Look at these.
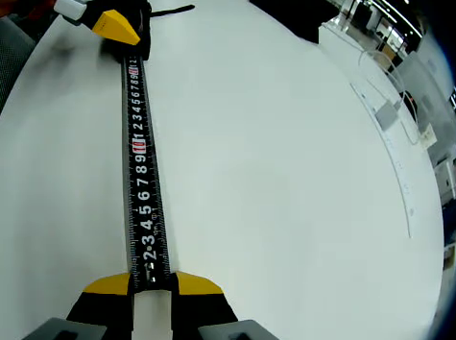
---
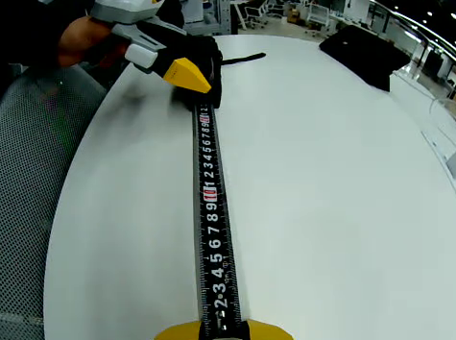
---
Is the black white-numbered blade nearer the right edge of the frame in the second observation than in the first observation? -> yes
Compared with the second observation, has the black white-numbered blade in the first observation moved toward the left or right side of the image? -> left
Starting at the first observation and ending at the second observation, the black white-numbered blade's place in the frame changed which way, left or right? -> right
